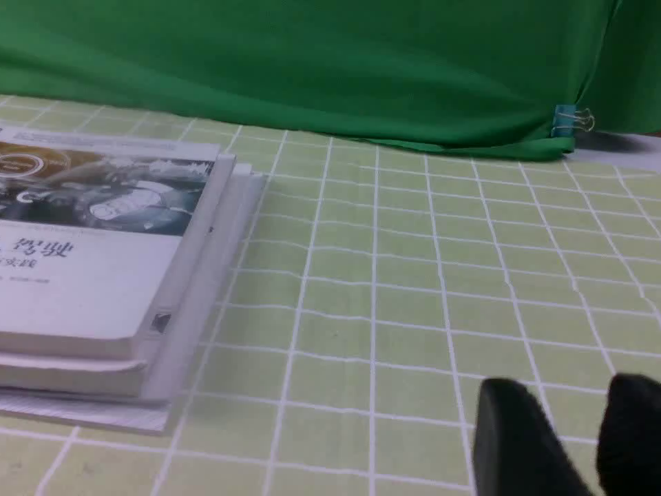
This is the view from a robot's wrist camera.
Q: Checking: how far is the surface at (299, 88) from my camera right now (cm)? Just the number.
A: 62.5
Q: How far is the surface at (656, 435) from me, looking through this camera (cm)? Just the number.
A: 8.8
Q: how far the surface at (385, 313) from the cloth located at (436, 275)
Use cm. Just the number.
A: 6.0
Q: What's the camera's distance to the cloth located at (436, 275) (cm)? Just the number.
A: 42.1
Q: The surface at (402, 441) — depth (cm)? Just the number.
A: 29.4
